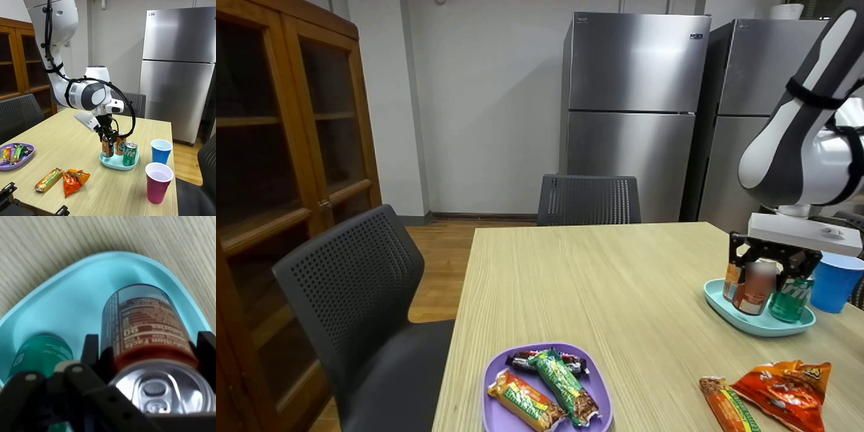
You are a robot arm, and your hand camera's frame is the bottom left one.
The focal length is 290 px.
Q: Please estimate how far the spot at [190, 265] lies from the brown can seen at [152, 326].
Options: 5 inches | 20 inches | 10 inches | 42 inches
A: 5 inches
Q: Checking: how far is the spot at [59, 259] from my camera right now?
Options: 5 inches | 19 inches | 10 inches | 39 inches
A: 10 inches
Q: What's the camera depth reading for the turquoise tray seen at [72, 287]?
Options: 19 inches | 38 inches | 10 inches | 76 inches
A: 10 inches
